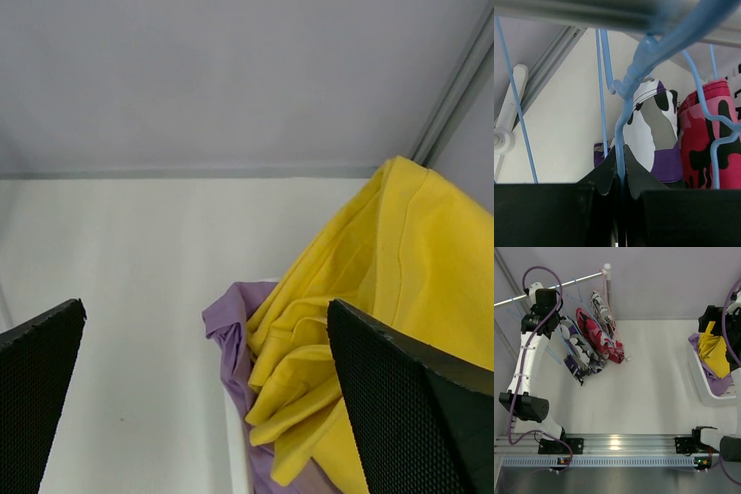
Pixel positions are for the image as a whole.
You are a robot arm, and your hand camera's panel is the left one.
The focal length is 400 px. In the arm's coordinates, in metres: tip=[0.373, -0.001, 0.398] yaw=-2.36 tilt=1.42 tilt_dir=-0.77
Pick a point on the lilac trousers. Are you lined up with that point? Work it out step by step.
Lilac trousers: at (233, 314)
Spot straight below the gripper: (223, 409)
Error right in the picture: about 0.010 m
Error up in the picture: about 0.060 m
Picture right, in the arm's axes = (cos(yaw), sin(yaw)) = (cos(-2.36), sin(-2.36)) = (-0.710, -0.704)
Picture up, in the arm's axes = (-sin(yaw), cos(yaw)) = (0.704, -0.710)
Move = error right * picture right + error up * picture up = 0.010 * (-0.710, -0.704) + 0.060 * (0.704, -0.710) = (0.035, -0.050) m
New position = tip + move = (0.373, -0.001) + (0.035, -0.050) = (0.408, -0.051) m
Length of the move = sqrt(0.035^2 + (-0.050)^2) = 0.061 m
Lined up (within 0.02 m)? 0.061 >= 0.02, so no
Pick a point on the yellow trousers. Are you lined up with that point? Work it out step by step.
Yellow trousers: at (398, 268)
Spot straight below the gripper: (223, 409)
Error right in the picture: about 0.128 m
Error up in the picture: about 0.077 m
Picture right, in the arm's axes = (cos(yaw), sin(yaw)) = (cos(-2.36), sin(-2.36)) = (-0.710, -0.704)
Picture up, in the arm's axes = (-sin(yaw), cos(yaw)) = (0.704, -0.710)
Move = error right * picture right + error up * picture up = 0.128 * (-0.710, -0.704) + 0.077 * (0.704, -0.710) = (-0.037, -0.145) m
New position = tip + move = (0.373, -0.001) + (-0.037, -0.145) = (0.336, -0.146) m
Length of the move = sqrt((-0.037)^2 + (-0.145)^2) = 0.150 m
Lined up (within 0.02 m)? 0.150 >= 0.02, so no
